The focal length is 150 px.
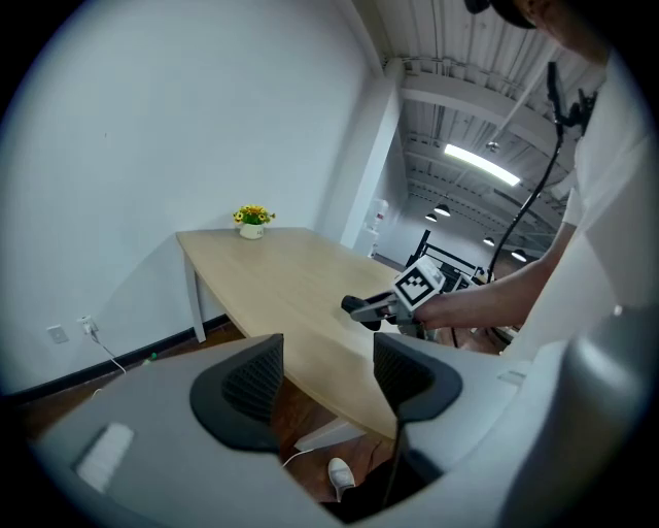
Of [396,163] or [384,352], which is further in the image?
[396,163]

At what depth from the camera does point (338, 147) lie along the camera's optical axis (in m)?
1.250

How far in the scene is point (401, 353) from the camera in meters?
0.066

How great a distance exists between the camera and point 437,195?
14.240ft

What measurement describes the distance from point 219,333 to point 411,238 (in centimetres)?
553.7

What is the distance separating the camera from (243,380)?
53mm

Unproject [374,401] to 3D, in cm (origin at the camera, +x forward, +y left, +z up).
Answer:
(23.3, -8.4, -26.5)

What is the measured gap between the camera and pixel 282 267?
1.982 ft

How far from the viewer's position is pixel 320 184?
4.289 feet

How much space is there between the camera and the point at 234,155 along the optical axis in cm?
61.5

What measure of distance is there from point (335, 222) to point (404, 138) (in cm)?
310.6

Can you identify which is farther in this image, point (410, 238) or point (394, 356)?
point (410, 238)

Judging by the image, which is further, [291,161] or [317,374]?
[291,161]

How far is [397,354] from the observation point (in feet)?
0.222

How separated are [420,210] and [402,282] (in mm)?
5562

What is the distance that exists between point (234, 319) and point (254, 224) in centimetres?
56.3

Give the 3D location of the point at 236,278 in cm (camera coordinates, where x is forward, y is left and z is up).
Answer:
(43.9, 29.3, -4.9)

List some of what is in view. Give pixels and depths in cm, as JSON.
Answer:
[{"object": "mouse", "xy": [351, 303], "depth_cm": 35.8}]
